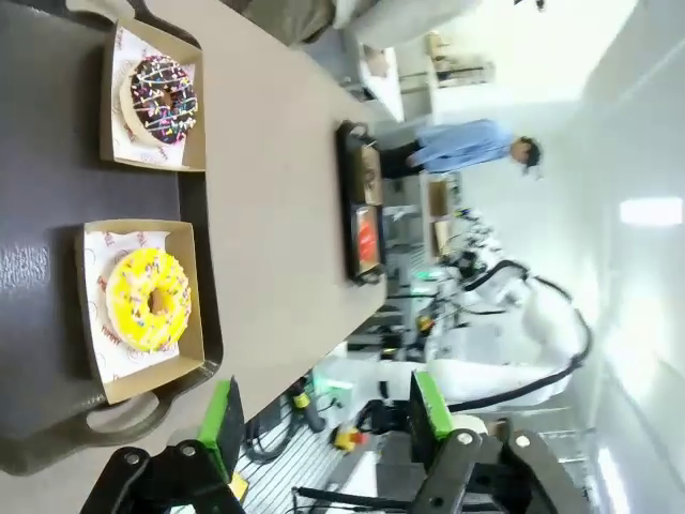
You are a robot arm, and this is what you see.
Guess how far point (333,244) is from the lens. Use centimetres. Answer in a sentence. The depth of point (333,244) is 84.8 centimeters.
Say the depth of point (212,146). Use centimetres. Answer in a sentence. The camera sees point (212,146) at a depth of 47.0 centimeters.
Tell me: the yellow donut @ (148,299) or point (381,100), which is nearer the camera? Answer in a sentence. When the yellow donut @ (148,299) and point (381,100) are compared by distance to the camera, the closer is the yellow donut @ (148,299).
